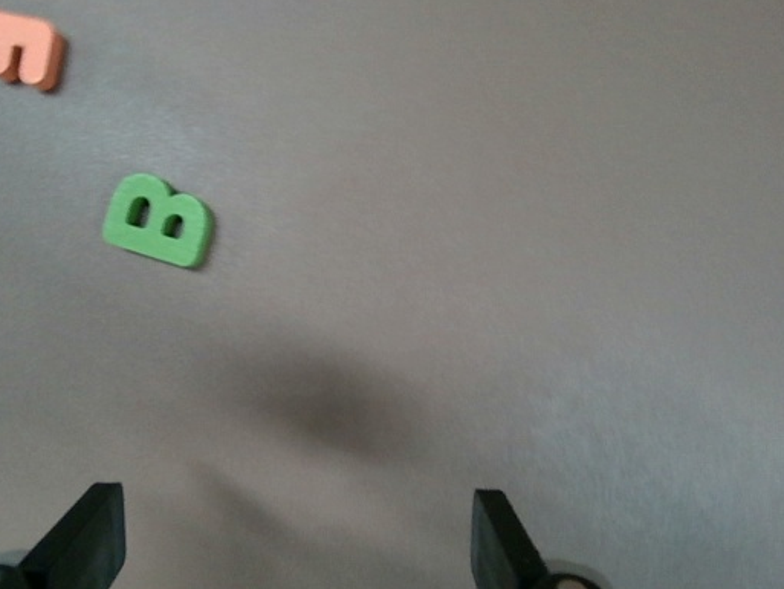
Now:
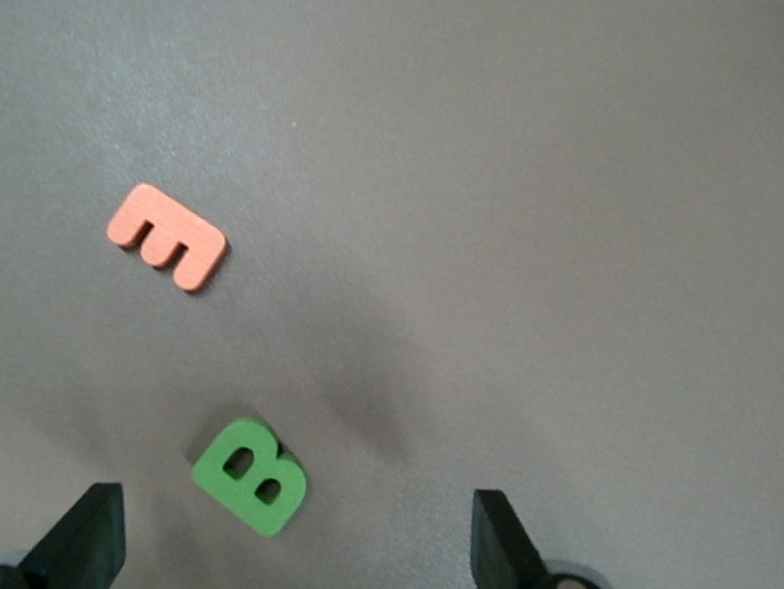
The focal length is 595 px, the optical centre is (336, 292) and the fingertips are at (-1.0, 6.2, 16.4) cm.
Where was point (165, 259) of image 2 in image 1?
[7, 65]
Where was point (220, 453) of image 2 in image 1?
[121, 210]
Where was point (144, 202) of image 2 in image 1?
out of view
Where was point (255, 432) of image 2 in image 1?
[144, 180]
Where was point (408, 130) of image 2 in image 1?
out of view
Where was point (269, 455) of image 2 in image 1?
[162, 195]
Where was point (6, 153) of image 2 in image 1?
out of view
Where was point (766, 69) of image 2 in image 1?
out of view
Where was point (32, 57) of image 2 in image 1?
out of view
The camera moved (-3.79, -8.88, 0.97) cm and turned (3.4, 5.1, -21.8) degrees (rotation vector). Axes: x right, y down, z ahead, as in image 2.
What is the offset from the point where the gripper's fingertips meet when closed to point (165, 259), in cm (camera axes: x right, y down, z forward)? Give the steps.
Same point in image 1: (7, 65)
Lens distortion: small
Without the rotation = (7, 65) rotated by (-3.4, -5.1, 21.8) degrees = (52, -23)
Disparity in y = -23 − 259 = -282 px
Pixels from centre = -23 − 292 = -315 px
Depth = (focal length × move down − pixels from centre × move ahead) / disparity = (595 × (-8.88) − (-315) × 0.97) / (-282) = (-5283.6 − (-305.55)) / (-282) = -4978.05 / (-282) = 17.7 cm
Right of the camera = (x − centre x) × depth / focal length = (165 − 336) × 17.7 / 595 = -5.1 cm
Down from the camera = (y − centre y) × depth / focal length = (259 − 292) × 17.7 / 595 = -1.0 cm
Offset = (right, down, depth) − fingertips = (-5.1, -1.0, 17.7) − (-1.0, 6.2, 16.4) = (-4.1, -7.2, 1.3) cm
Between the fingers? no
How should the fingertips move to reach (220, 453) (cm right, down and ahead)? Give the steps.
Same point in image 1: (121, 210)
Lens distortion: small
Without the rotation = (121, 210) rotated by (-3.4, -5.1, 21.8) degrees = (104, 157)
Disparity in y = 157 − 453 = -296 px
Pixels from centre = 157 − 292 = -135 px
Depth = (focal length × move down − pixels from centre × move ahead) / disparity = (595 × (-8.88) − (-135) × 0.97) / (-296) = (-5283.6 − (-130.95)) / (-296) = -5152.65 / (-296) = 17.4 cm
Right of the camera = (x − centre x) × depth / focal length = (220 − 336) × 17.4 / 595 = -3.4 cm
Down from the camera = (y − centre y) × depth / focal length = (453 − 292) × 17.4 / 595 = 4.7 cm
Offset = (right, down, depth) − fingertips = (-3.4, 4.7, 17.4) − (-1.0, 6.2, 16.4) = (-2.4, -1.5, 1.0) cm
Between the fingers? maybe
